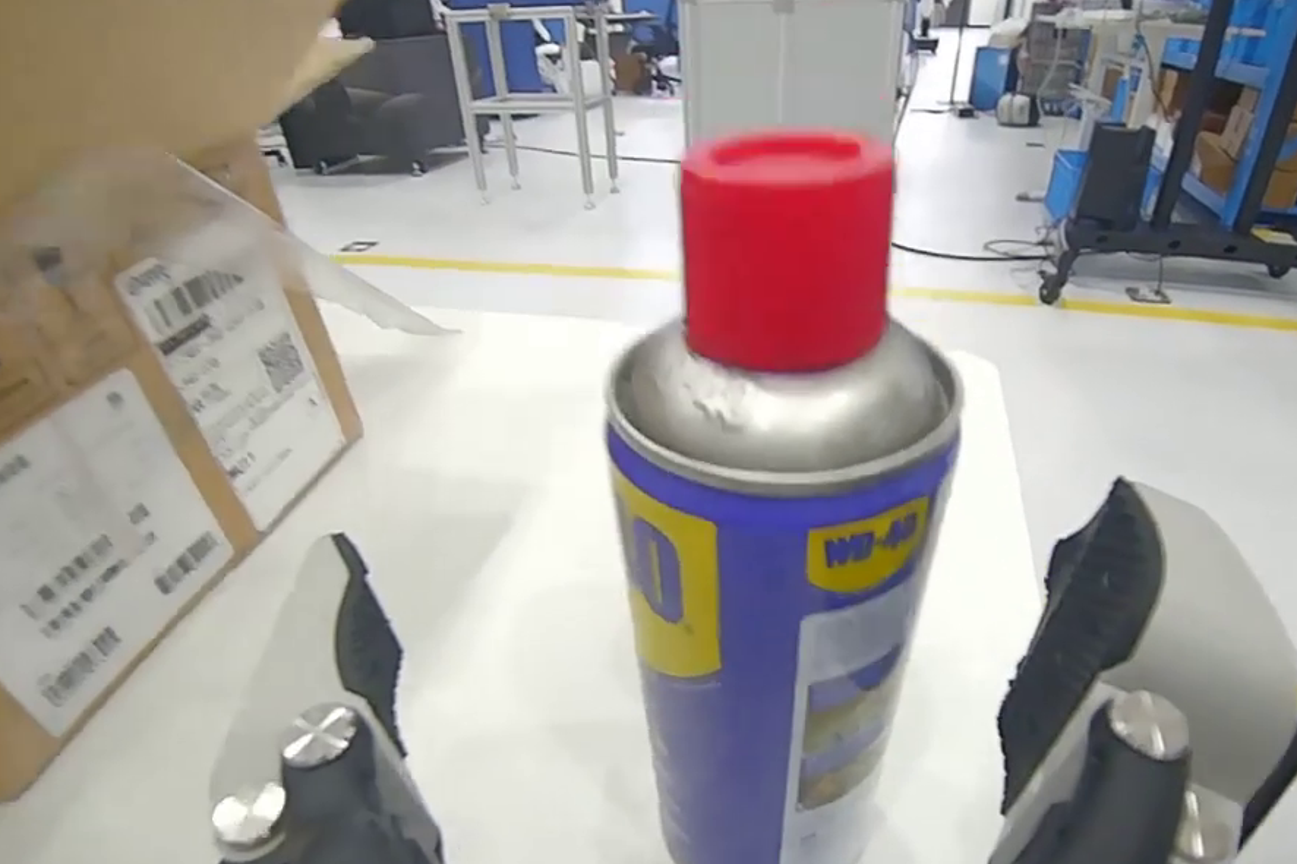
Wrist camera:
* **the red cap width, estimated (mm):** 29
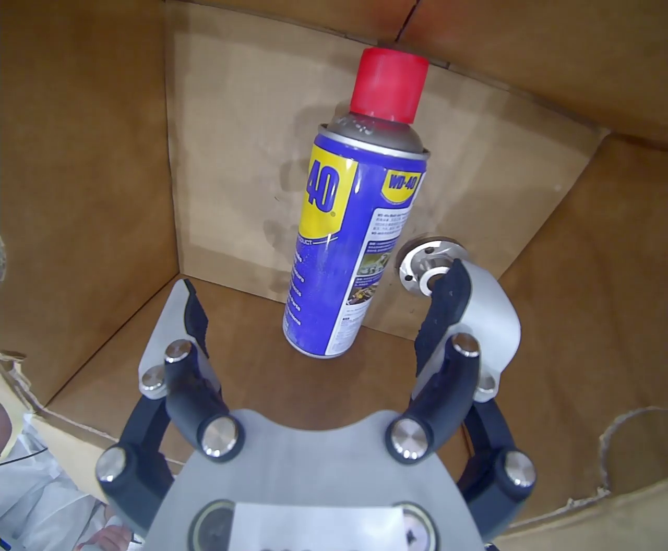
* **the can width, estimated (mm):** 58
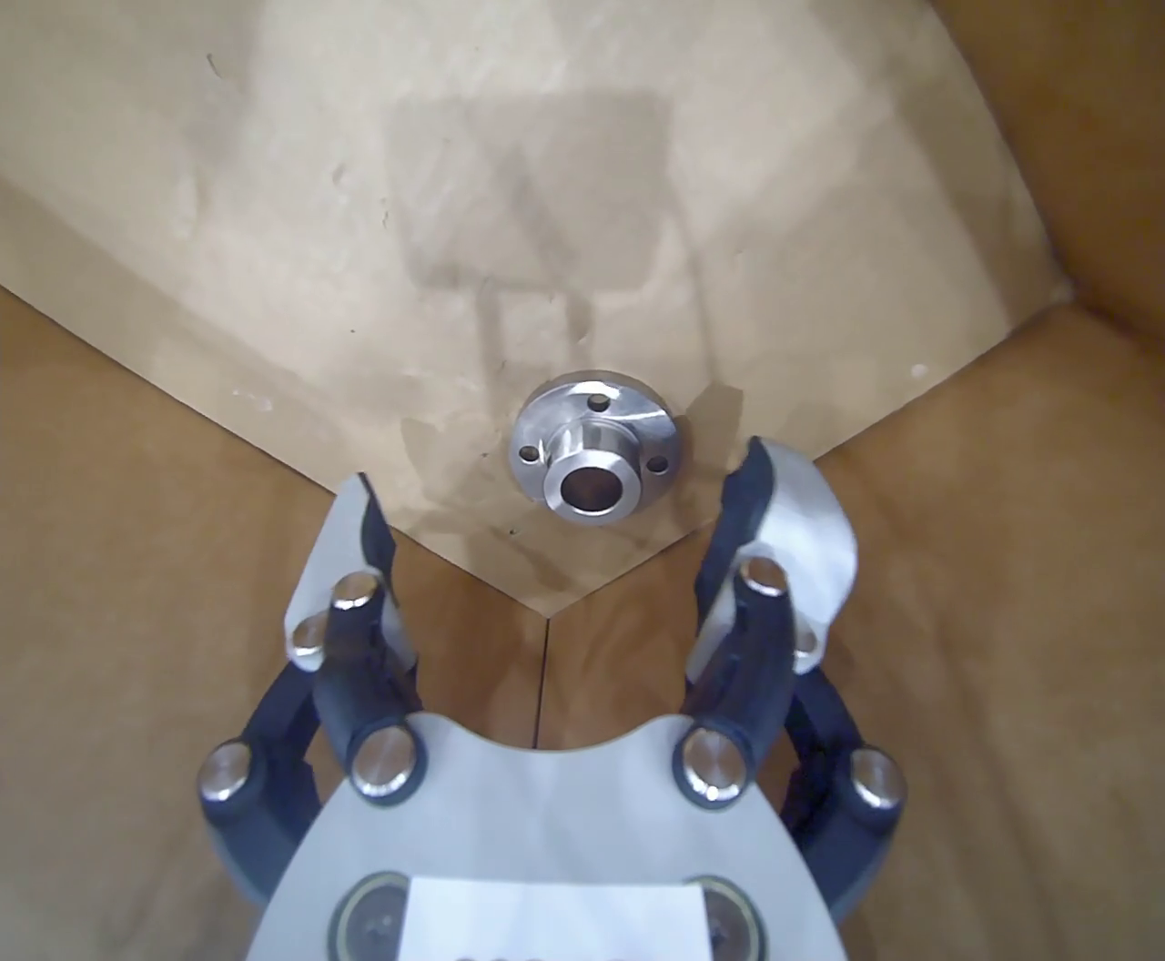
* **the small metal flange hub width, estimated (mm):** 56
